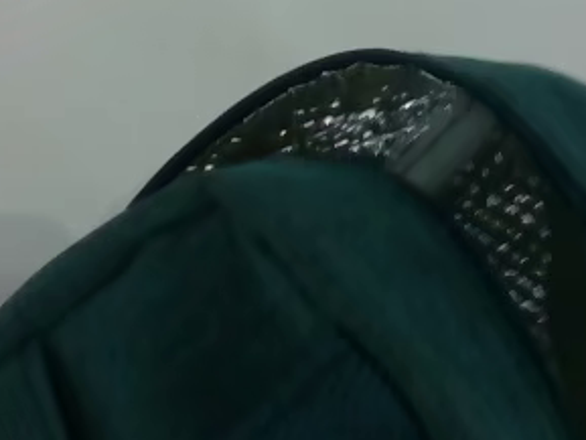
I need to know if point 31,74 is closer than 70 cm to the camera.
Yes.

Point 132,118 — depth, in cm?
42 cm.

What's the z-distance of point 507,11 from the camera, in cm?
56 cm.

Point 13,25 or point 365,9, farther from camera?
Point 365,9.

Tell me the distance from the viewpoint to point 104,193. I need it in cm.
40 cm.

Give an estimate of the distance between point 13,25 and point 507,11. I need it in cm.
24 cm.

